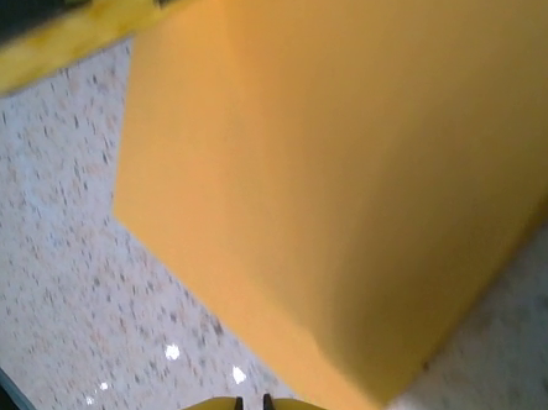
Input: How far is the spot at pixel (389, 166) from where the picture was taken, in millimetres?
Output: It's roughly 84 millimetres from the lens.
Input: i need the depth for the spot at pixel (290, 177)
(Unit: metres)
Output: 0.100 metres from the camera.
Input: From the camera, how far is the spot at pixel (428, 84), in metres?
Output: 0.077 metres from the camera.
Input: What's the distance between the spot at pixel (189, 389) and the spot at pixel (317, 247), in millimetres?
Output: They're about 80 millimetres apart.
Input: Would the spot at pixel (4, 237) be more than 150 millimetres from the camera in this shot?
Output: yes
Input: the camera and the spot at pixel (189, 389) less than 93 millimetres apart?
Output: no
